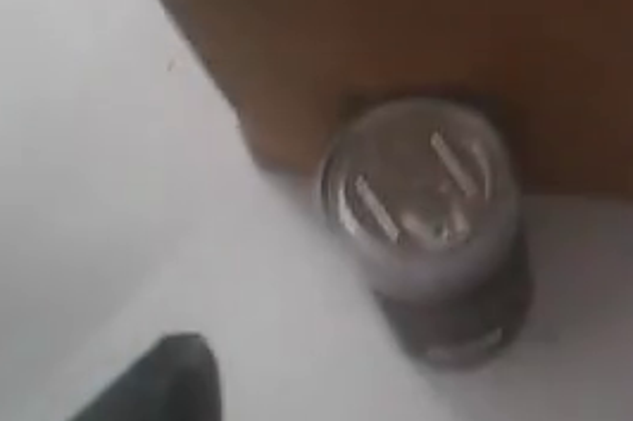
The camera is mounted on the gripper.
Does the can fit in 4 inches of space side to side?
yes
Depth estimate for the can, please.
16.2 inches
